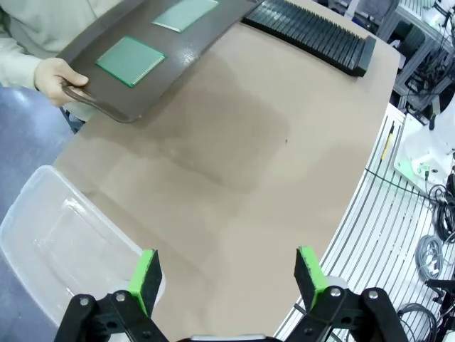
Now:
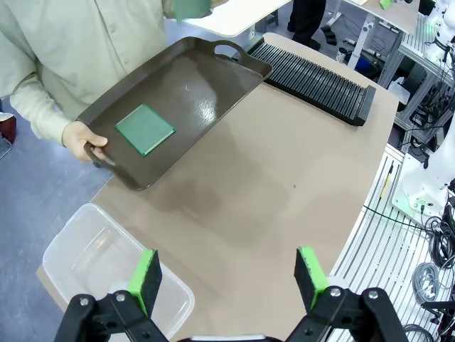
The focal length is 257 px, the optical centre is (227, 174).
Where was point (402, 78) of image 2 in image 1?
[398, 41]
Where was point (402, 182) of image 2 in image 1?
[404, 144]
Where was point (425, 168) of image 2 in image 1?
[431, 129]
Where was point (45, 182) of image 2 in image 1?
[23, 153]
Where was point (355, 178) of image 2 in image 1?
[357, 135]
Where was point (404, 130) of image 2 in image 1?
[398, 95]
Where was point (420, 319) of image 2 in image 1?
[423, 297]
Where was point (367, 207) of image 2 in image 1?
[368, 170]
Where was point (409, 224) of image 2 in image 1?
[412, 191]
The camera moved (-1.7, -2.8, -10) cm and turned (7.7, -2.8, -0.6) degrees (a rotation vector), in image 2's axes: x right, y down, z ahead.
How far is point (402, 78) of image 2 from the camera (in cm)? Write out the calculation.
In image 1: (398, 41)
Lens distortion: too large to triangulate
Depth by eye: about 156.2 cm
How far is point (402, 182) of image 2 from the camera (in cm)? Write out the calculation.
In image 1: (404, 144)
Lens distortion: too large to triangulate
Depth by eye: about 77.3 cm
